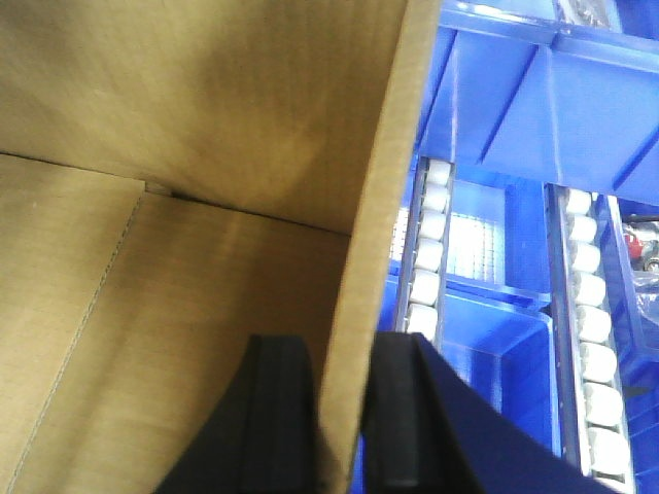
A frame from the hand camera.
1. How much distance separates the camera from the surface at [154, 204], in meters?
0.320 m
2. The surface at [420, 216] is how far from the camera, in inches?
20.0 in
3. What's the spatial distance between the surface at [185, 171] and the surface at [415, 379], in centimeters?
21.5 cm
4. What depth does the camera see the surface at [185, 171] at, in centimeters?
27.8 cm
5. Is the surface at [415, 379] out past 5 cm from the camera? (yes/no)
Yes
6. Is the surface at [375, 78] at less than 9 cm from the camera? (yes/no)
No
